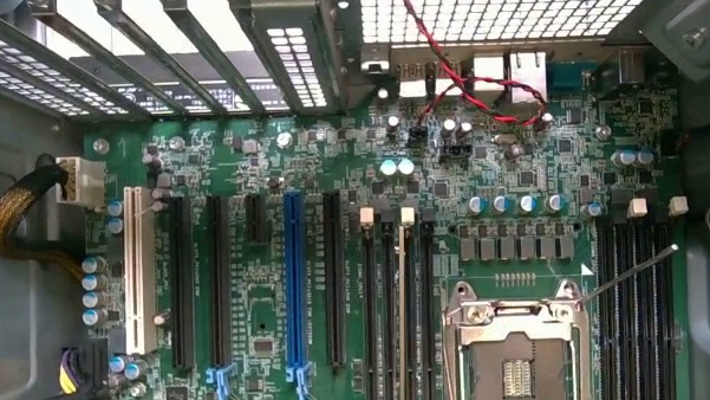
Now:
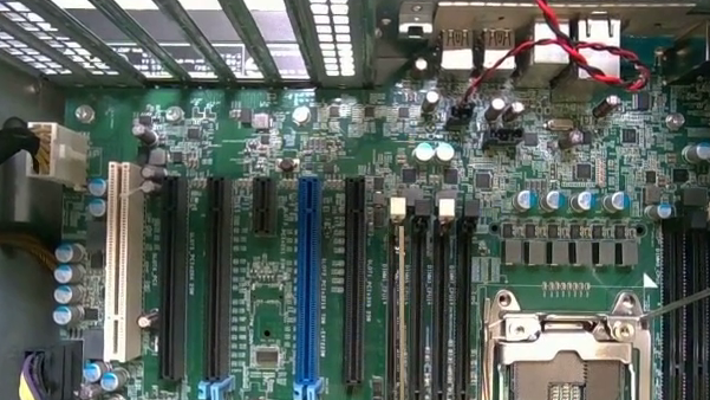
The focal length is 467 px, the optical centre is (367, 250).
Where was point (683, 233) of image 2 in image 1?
[613, 228]
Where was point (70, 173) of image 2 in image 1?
[91, 198]
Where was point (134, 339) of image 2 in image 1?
[151, 335]
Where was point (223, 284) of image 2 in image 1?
[224, 286]
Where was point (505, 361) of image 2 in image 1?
[464, 342]
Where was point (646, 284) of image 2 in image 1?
[584, 272]
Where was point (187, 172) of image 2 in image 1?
[189, 192]
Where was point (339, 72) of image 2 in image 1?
[313, 104]
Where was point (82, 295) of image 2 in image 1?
[105, 299]
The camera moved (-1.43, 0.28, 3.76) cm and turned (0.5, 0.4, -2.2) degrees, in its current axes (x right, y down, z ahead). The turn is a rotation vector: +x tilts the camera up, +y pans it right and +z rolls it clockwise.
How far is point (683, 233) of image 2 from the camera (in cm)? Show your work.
Same point in image 1: (613, 228)
Lens distortion: small
Without the rotation = (613, 228) rotated by (-0.5, -0.4, 2.2) degrees = (609, 242)
Disparity in x = 609 - 683 = -74 px
Pixels from centre = 609 - 367 = 242 px
Depth = (focal length * move right - pixels from centre * move ahead) / disparity = (467 * (-1.43) - 242 * 3.76) / (-74) = (-667.81 - 909.92) / (-74) = -1577.73 / (-74) = 21.3 cm
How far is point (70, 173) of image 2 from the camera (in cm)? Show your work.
Same point in image 1: (91, 198)
Lens distortion: small
Without the rotation = (91, 198) rotated by (-0.5, -0.4, 2.2) degrees = (89, 191)
Disparity in x = 89 - 70 = 19 px
Pixels from centre = 89 - 367 = -278 px
Depth = (focal length * move right - pixels from centre * move ahead) / disparity = (467 * (-1.43) - (-278) * 3.76) / 19 = (-667.81 - (-1045.28)) / 19 = 377.47 / 19 = 19.9 cm
